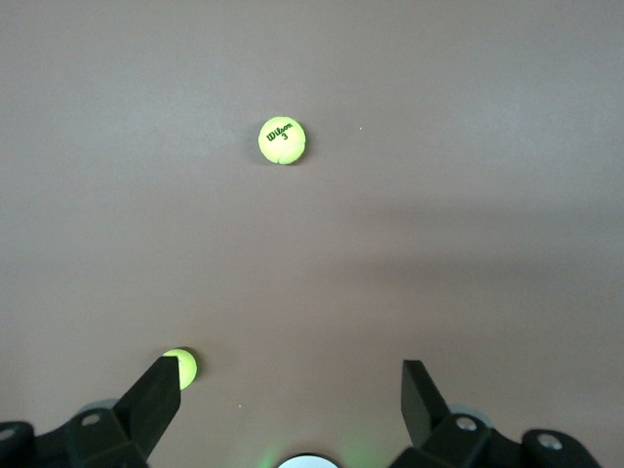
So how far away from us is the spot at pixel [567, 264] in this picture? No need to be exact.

Its depth is about 25 inches.

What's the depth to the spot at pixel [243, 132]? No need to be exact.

Maybe 23 inches.

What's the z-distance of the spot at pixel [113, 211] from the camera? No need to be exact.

24 inches.

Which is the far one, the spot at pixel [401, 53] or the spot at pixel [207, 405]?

I think the spot at pixel [207, 405].

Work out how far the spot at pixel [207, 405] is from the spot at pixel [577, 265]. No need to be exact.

Close to 27 inches.

